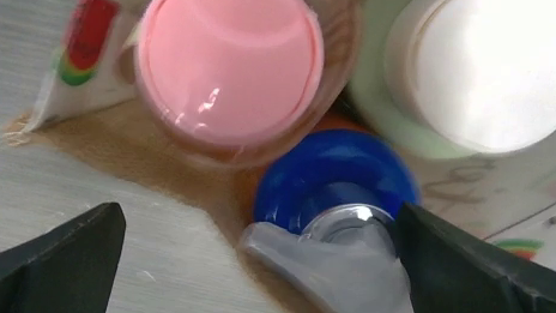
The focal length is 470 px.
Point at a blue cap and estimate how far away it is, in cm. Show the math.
Location: (337, 179)
Endpoints: (257, 189), (404, 167)
Size in pixels = √((404 − 257)² + (189 − 167)²) = 149 px
Actual size ≈ 4.9 cm
Distance from the camera = focal length × actual size ÷ size in pixels = 470 × 4.9 ÷ 149 = 15.5 cm
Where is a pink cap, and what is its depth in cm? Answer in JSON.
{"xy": [229, 62], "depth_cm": 7.8}
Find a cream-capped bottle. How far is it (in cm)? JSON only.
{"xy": [505, 44], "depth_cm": 12.1}
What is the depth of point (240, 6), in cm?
7.8
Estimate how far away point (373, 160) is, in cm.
15.2
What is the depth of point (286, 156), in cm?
15.4
